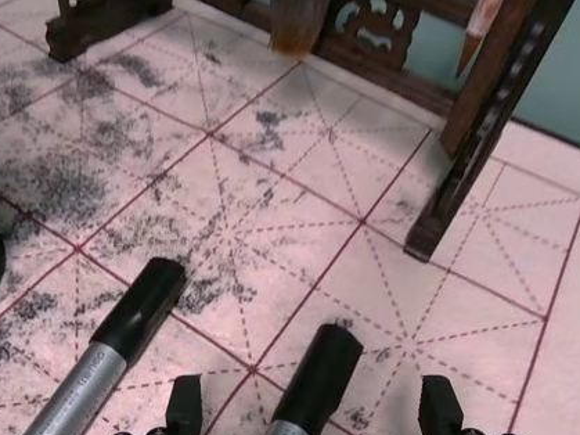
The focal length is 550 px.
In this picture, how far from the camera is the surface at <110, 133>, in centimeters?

I'd estimate 30.1 centimeters.

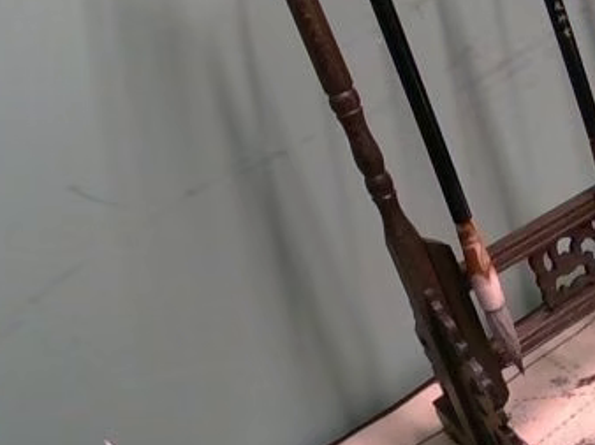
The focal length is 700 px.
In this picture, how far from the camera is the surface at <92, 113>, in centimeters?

I'd estimate 34.3 centimeters.

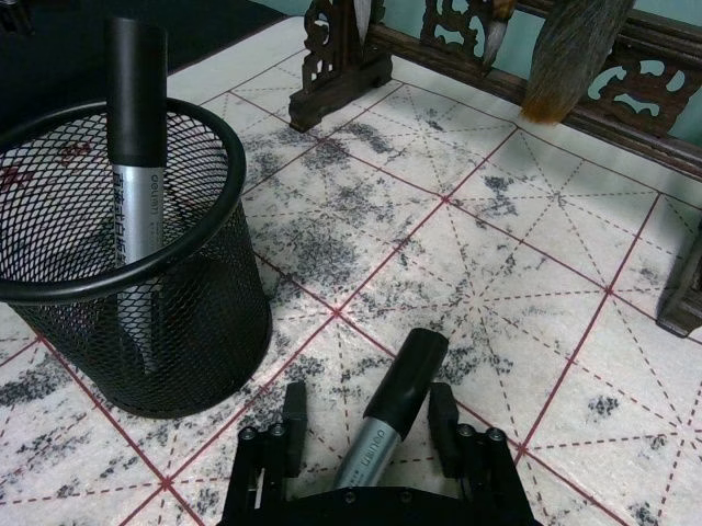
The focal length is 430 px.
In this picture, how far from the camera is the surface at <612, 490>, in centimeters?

I'd estimate 16.3 centimeters.

